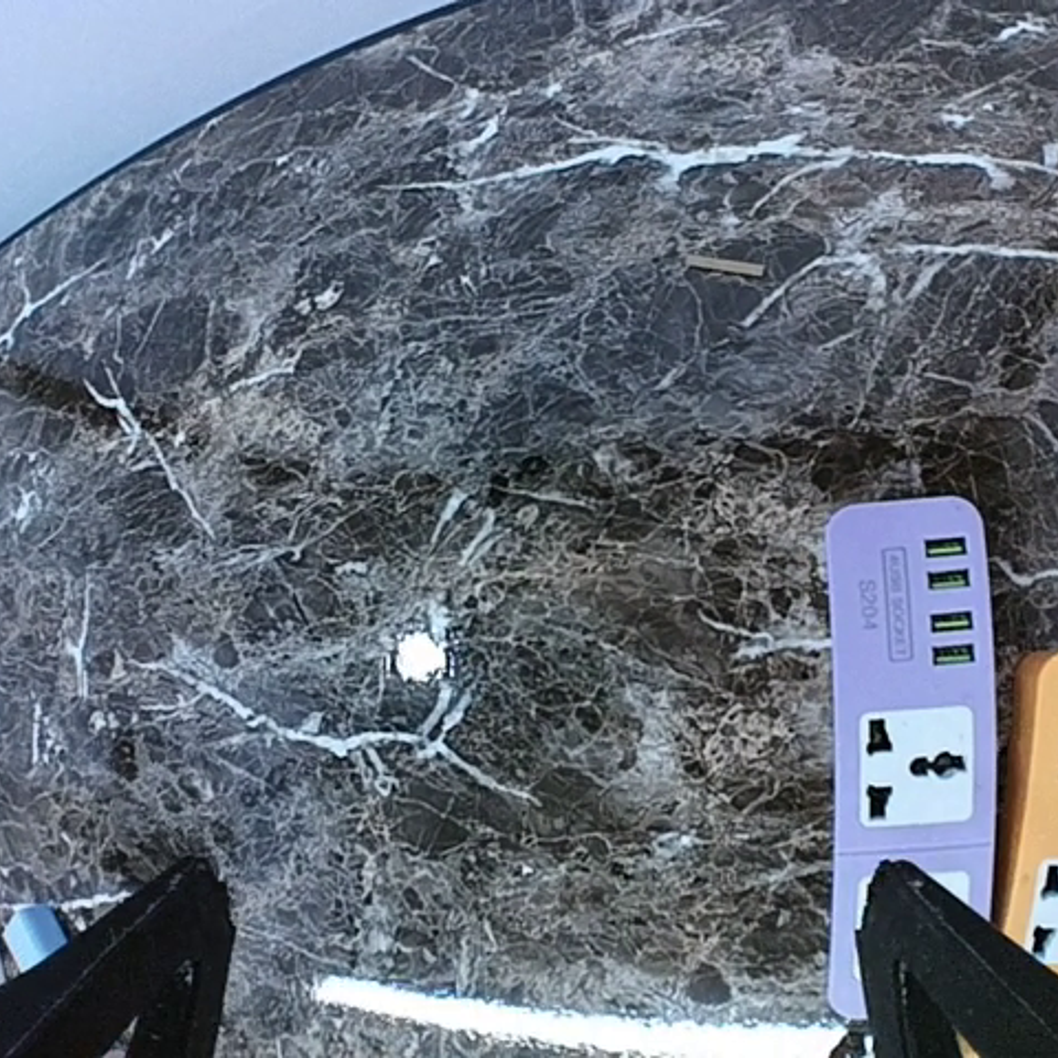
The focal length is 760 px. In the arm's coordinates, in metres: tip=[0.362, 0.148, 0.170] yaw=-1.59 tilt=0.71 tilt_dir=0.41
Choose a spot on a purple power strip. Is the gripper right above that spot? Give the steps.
Purple power strip: pixel (907, 560)
Spot straight below the gripper: (712, 768)
Error right in the image ≈ 0.064 m
Error up in the image ≈ 0.062 m
Image right, in the arm's axes = (cos(yaw), sin(yaw)) = (cos(-1.59), sin(-1.59)) = (-0.019, -1.000)
Image up, in the arm's axes = (-sin(yaw), cos(yaw)) = (1.000, -0.019)
Move = error right · image right + error up · image up = 0.064 · (-0.019, -1.000) + 0.062 · (1.000, -0.019) = (0.061, -0.065) m
New position = tip + move = (0.362, 0.148) + (0.061, -0.065) = (0.423, 0.083) m
Distance to move = √(0.061² + (-0.065)²) = 0.089 m
Lined up (within 0.02 m)? 0.089 ≥ 0.02, so no
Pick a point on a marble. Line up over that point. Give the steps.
Marble: pixel (373, 369)
Spot straight below the gripper: (712, 768)
Error right in the image ≈ -0.139 m
Error up in the image ≈ 0.162 m
Image right, in the arm's axes = (cos(yaw), sin(yaw)) = (cos(-1.59), sin(-1.59)) = (-0.019, -1.000)
Image up, in the arm's axes = (-sin(yaw), cos(yaw)) = (1.000, -0.019)
Move = error right · image right + error up · image up = -0.139 · (-0.019, -1.000) + 0.162 · (1.000, -0.019) = (0.165, 0.136) m
New position = tip + move = (0.362, 0.148) + (0.165, 0.136) = (0.527, 0.284) m
Distance to move = √(0.165² + 0.136²) = 0.214 m
Already lined up (within 0.02 m)? 0.214 ≥ 0.02, so no
